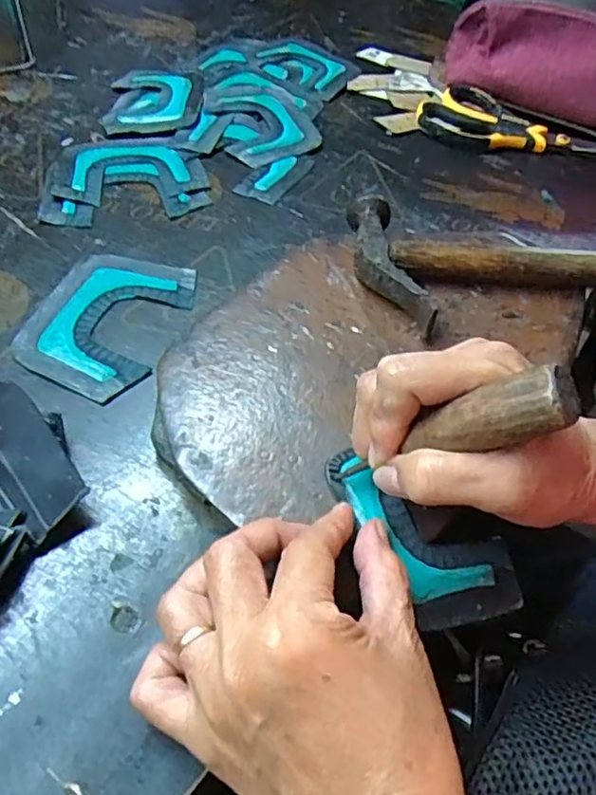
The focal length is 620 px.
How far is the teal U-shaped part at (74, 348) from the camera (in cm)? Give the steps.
Endpoints: (151, 262), (71, 391)
Physical size: about 9.1 cm
Size in the image = sqrt((151 - 71)^2 + (391 - 262)^2) = 152 px
Depth = focal length * physical size / size in the image = 620 * 9.1 / 152 = 37.1 cm
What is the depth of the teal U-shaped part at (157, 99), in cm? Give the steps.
Endpoints: (102, 116), (198, 116)
Physical size: about 8.0 cm
Size in the image = 198 - 102 = 96 px
Depth = focal length * physical size / size in the image = 620 * 8.0 / 96 = 51.7 cm
